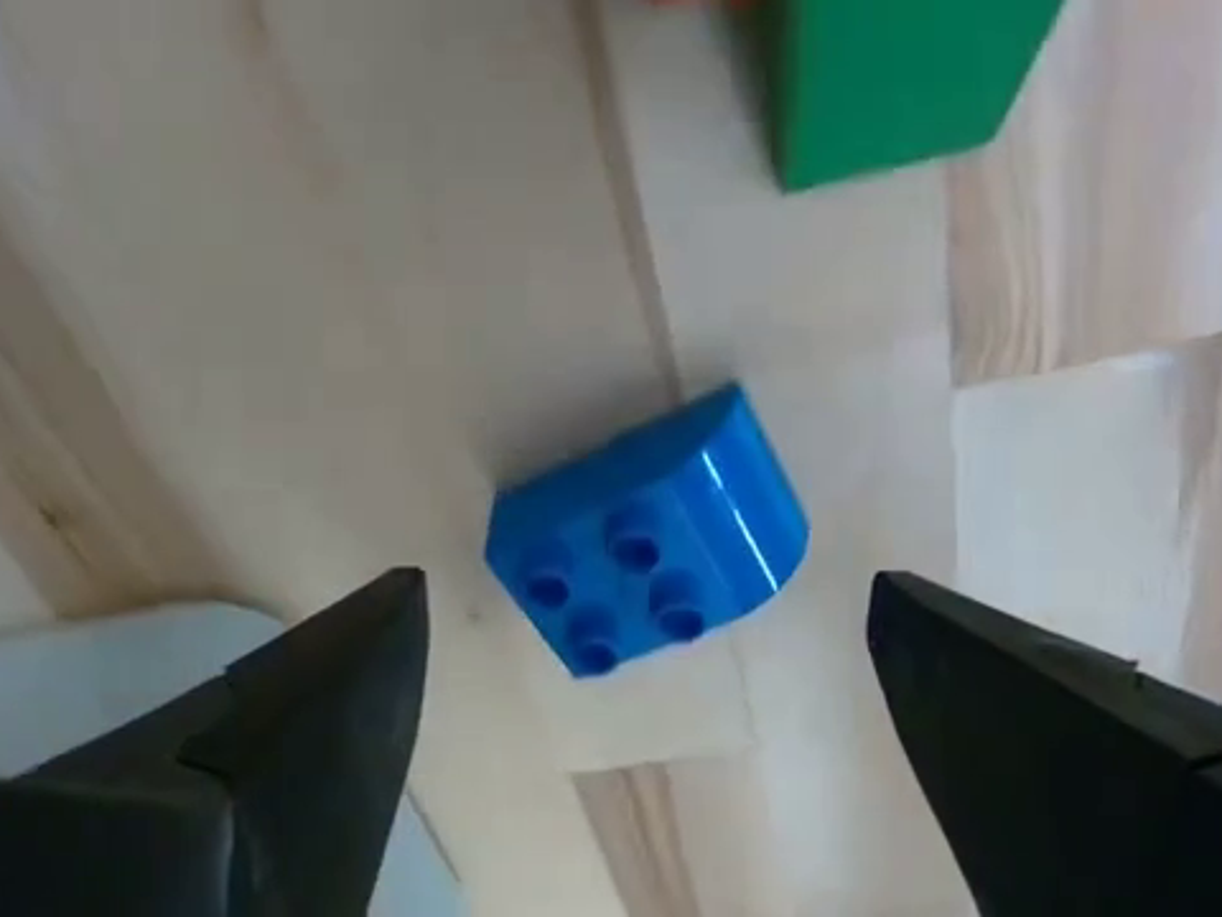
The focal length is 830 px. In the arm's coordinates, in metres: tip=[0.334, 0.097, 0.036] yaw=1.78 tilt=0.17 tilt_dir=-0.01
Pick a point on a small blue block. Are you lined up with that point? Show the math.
Small blue block: pixel (650, 533)
Where the gripper would land: (660, 515)
Gap right in the picture ~ -0.002 m
Gap up in the picture ~ -0.004 m
Picture right, in the arm's axes = (cos(yaw), sin(yaw)) = (cos(1.78), sin(1.78)) = (-0.208, 0.978)
Picture up, in the arm's axes = (-sin(yaw), cos(yaw)) = (-0.978, -0.208)
Move = gap right * picture right + gap up * picture up = -0.002 * (-0.208, 0.978) + (-0.004) * (-0.978, -0.208) = (0.004, -0.001) m
Target = tip + move = (0.334, 0.097) + (0.004, -0.001) = (0.338, 0.096) m
Distance to move = sqrt(0.004**2 + (-0.001)**2) = 0.004 m
Lined up (within 0.02 m)? 0.004 < 0.02, so yes
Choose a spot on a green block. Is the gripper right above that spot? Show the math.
Green block: pixel (892, 82)
Where the gripper would land: (660, 515)
Gap right in the picture ~ 0.025 m
Gap up in the picture ~ 0.060 m
Picture right, in the arm's axes = (cos(yaw), sin(yaw)) = (cos(1.78), sin(1.78)) = (-0.208, 0.978)
Picture up, in the arm's axes = (-sin(yaw), cos(yaw)) = (-0.978, -0.208)
Move = gap right * picture right + gap up * picture up = 0.025 * (-0.208, 0.978) + 0.060 * (-0.978, -0.208) = (-0.064, 0.012) m
Target = tip + move = (0.334, 0.097) + (-0.064, 0.012) = (0.270, 0.109) m
Distance to move = sqrt((-0.064)**2 + 0.012**2) = 0.065 m
Lined up (within 0.02 m)? 0.065 >= 0.02, so no
